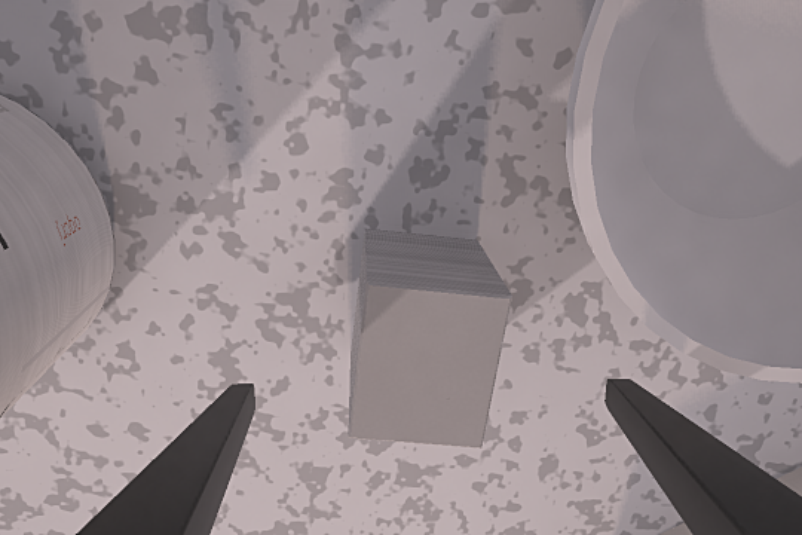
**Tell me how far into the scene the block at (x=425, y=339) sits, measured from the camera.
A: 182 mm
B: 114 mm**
B

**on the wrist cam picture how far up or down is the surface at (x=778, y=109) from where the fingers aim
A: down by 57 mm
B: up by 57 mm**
B

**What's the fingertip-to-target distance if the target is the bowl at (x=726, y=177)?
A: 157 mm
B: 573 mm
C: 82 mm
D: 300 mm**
C

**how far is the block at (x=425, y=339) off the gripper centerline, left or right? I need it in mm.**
Left by 2 mm.

